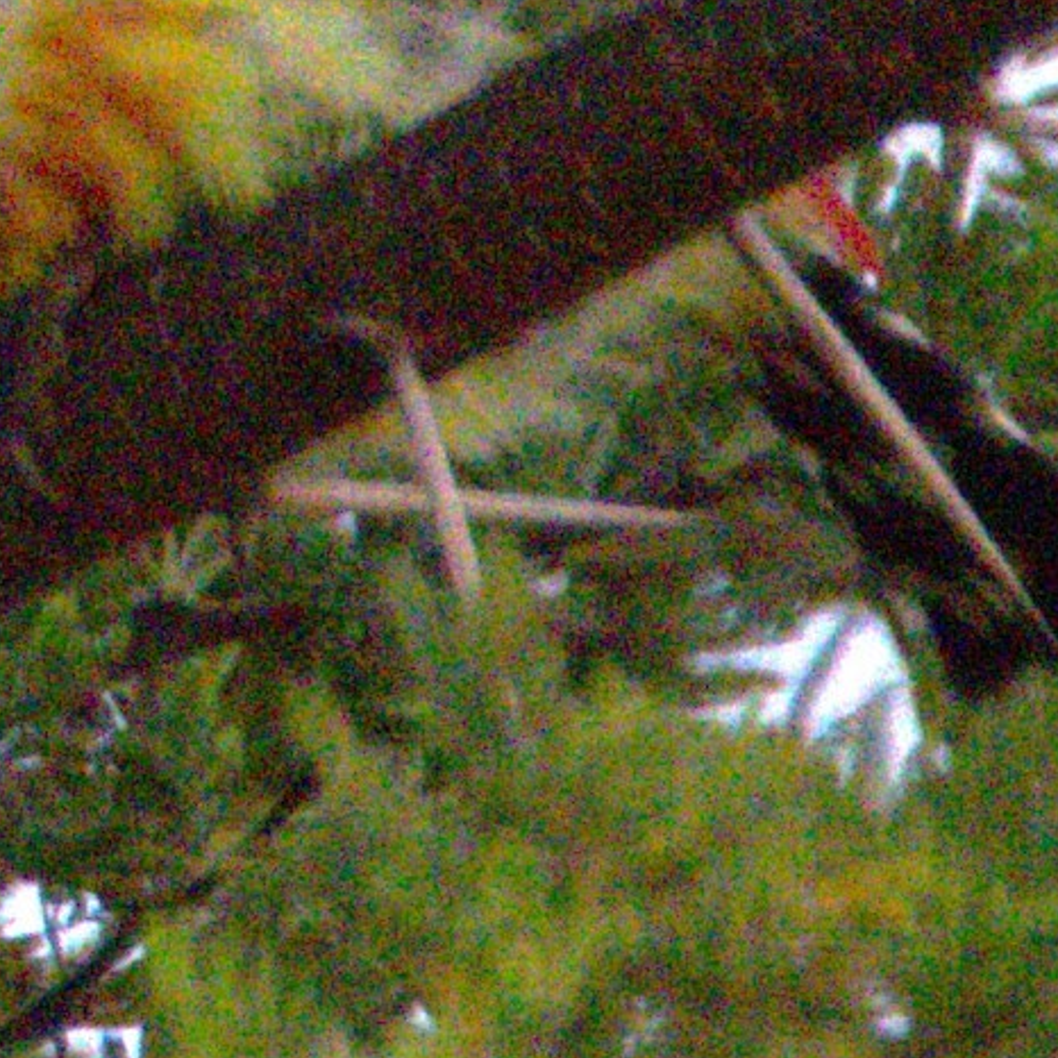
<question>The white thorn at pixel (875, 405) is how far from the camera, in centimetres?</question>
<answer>56.6 cm</answer>
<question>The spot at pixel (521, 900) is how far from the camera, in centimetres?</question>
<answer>43.5 cm</answer>
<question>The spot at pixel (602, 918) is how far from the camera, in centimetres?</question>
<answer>43.6 cm</answer>
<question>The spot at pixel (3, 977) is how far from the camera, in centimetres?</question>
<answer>67.9 cm</answer>
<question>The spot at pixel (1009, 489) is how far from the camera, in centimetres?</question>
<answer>74.4 cm</answer>
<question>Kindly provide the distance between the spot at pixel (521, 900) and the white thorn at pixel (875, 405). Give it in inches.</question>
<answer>5.4 in</answer>
